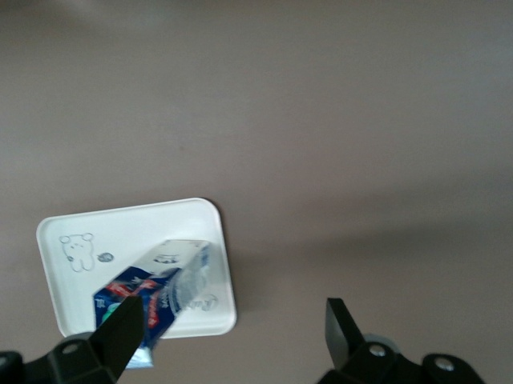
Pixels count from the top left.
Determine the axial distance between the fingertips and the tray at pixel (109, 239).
~33.6 cm

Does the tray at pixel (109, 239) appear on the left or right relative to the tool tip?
left

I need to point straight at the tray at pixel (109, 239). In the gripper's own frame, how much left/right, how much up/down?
22.8 cm left, then 5.5 cm down

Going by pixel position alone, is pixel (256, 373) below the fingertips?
yes

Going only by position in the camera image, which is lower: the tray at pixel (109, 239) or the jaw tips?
the jaw tips

